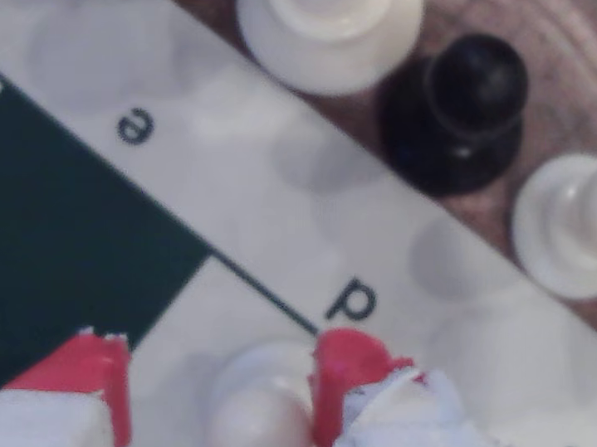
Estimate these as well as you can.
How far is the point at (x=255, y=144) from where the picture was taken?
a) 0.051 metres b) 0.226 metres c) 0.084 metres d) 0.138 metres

d) 0.138 metres

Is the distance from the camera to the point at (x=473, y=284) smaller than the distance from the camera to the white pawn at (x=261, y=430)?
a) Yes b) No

b) No

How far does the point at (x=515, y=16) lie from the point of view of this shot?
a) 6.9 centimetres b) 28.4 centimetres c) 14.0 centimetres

c) 14.0 centimetres

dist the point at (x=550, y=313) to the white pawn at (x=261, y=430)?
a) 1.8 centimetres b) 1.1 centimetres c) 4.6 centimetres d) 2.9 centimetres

c) 4.6 centimetres

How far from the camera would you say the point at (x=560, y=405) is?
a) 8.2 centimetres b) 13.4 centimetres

b) 13.4 centimetres

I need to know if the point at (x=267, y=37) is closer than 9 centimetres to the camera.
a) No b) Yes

a) No

